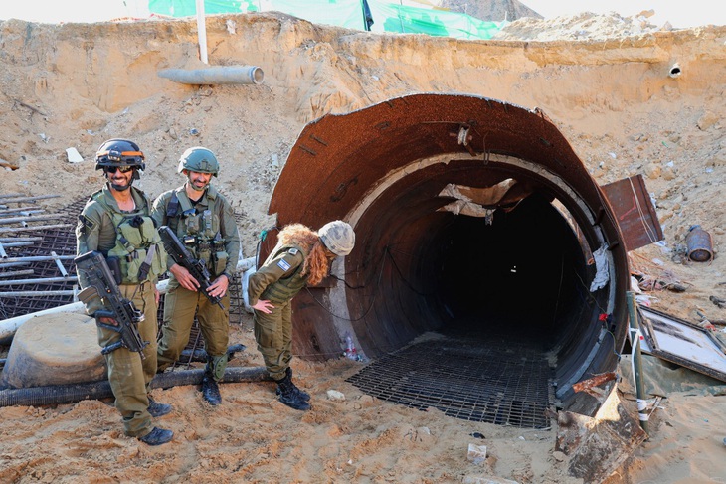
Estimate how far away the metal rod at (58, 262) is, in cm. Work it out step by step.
Endpoints: (52, 251), (65, 276)
True size ≈ 33.6 cm
Apparent size = √((65 − 52)² + (276 − 251)²) = 28 px
Focal length ≈ 540 px
Distance = focal length × true size / apparent size = 540 × 33.6 / 28 = 648.0 cm
